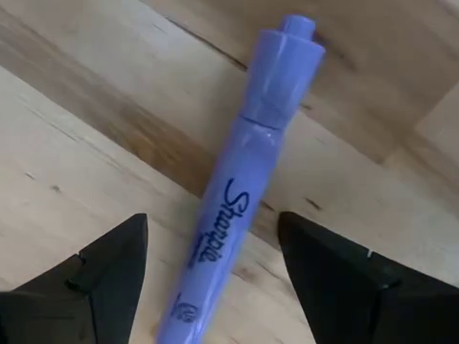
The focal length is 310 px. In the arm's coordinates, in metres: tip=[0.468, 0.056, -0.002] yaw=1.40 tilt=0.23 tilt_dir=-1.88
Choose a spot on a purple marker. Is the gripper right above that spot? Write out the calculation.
Purple marker: at (236, 194)
Spot straight below the gripper: (218, 225)
Gap right in the image: about 0.006 m
Gap up in the image: about 0.017 m
Image right, in the arm's axes = (cos(yaw), sin(yaw)) = (cos(1.40), sin(1.40)) = (0.170, 0.985)
Image up, in the arm's axes = (-sin(yaw), cos(yaw)) = (-0.985, 0.170)
Move = gap right * image right + gap up * image up = 0.006 * (0.170, 0.985) + 0.017 * (-0.985, 0.170) = (-0.016, 0.009) m
Target = tip + move = (0.468, 0.056) + (-0.016, 0.009) = (0.452, 0.065) m
Length of the move = sqrt((-0.016)^2 + 0.009^2) = 0.018 m
Lined up (within 0.02 m)? 0.018 < 0.02, so yes
